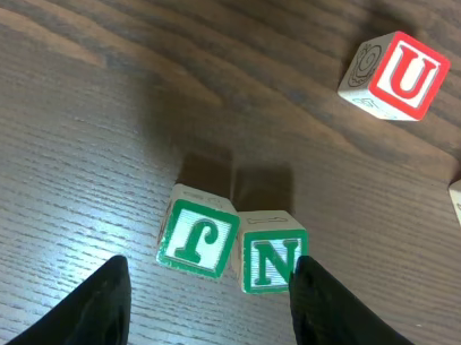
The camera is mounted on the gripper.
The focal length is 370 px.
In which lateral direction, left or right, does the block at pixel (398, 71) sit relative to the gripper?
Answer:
right
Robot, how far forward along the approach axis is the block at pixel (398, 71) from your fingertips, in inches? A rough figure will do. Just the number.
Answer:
3
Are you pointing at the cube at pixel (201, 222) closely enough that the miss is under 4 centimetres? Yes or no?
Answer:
yes
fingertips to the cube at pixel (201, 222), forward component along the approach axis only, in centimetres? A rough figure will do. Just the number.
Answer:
6
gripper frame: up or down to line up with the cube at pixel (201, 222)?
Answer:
down
